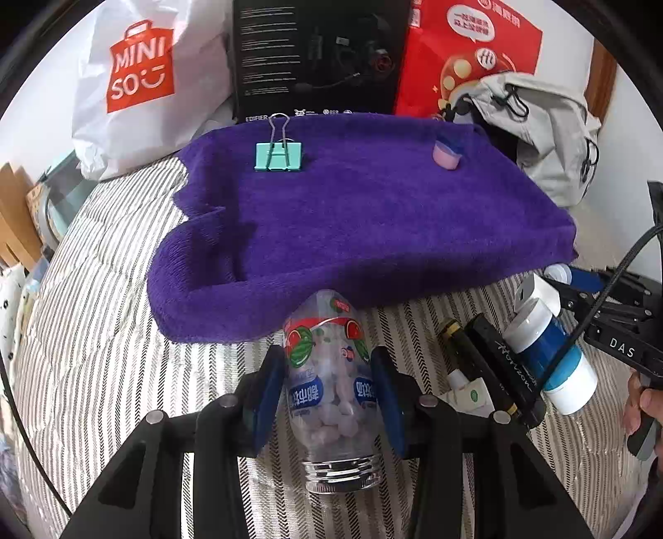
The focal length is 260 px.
1. Where along the depth axis is point 315,461, counting from the camera? Tell me briefly.
Looks like 7.8 centimetres.
2. Ranking point 291,152 and point 281,360 by distance from the camera, which comes out farther? Tell me briefly.
I'd go with point 291,152.
3. Tell me the distance between point 303,202 and point 315,461. Tell me briefly.
About 16.8 centimetres.
4. depth of point 157,137
Tell me briefly.
20.3 centimetres, roughly.
